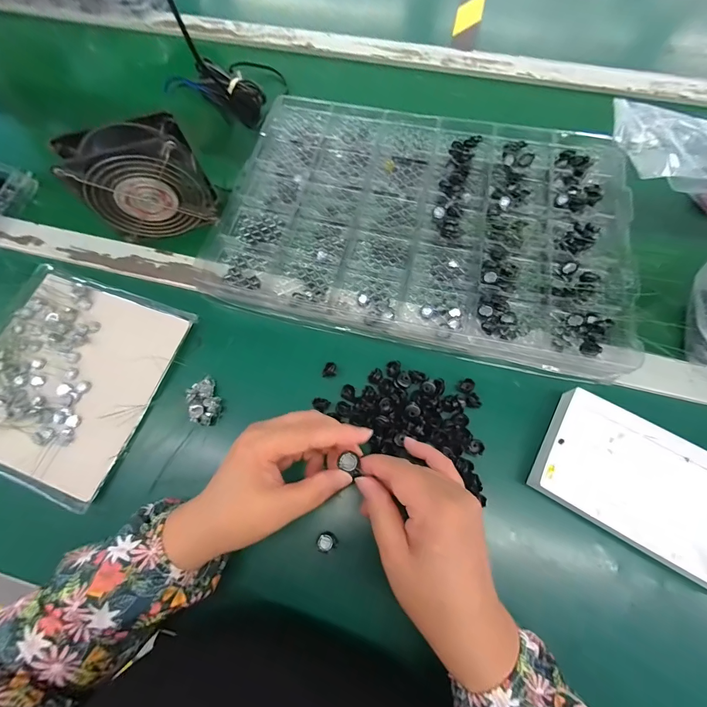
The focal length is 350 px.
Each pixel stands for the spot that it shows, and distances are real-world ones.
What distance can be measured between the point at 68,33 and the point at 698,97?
3.555ft

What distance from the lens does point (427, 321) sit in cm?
35.7

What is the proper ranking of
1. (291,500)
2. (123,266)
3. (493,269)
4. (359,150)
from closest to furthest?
(291,500), (493,269), (123,266), (359,150)

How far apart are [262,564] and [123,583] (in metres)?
0.120

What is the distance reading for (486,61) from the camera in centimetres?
52.9

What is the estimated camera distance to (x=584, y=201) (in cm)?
39.7

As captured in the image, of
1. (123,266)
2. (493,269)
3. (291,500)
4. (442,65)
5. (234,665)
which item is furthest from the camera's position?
(442,65)

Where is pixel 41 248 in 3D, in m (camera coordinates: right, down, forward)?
(-0.381, -0.129, 0.422)

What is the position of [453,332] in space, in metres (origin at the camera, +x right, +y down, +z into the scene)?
(0.103, -0.022, 0.354)

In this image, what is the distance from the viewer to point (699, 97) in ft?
1.594

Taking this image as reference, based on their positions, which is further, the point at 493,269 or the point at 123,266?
the point at 123,266

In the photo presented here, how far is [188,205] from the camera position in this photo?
1.306ft

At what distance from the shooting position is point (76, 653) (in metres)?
0.222

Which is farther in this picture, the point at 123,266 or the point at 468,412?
the point at 123,266

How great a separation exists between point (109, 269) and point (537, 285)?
0.480 metres

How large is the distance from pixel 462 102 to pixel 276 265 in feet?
1.507

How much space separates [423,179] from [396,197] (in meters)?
0.044

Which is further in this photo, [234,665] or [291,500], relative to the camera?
[234,665]

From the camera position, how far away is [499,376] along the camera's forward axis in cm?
34.7

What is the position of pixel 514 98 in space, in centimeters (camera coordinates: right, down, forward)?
(25.9, -40.9, 55.5)

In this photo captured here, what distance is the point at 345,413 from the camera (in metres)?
0.331

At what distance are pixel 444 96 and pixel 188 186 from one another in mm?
456

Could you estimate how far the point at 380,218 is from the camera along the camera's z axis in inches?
16.11
